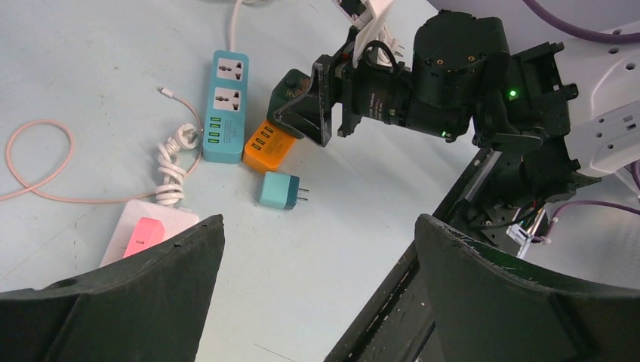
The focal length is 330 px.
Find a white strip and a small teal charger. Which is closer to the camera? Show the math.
White strip: at (175, 216), depth: about 35.6 cm
Small teal charger: at (280, 191), depth: about 40.7 cm
Compare the depths: 35.6 < 40.7
Answer: white strip
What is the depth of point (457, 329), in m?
0.10
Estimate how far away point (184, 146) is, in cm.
40.1
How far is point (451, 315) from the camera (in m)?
0.11
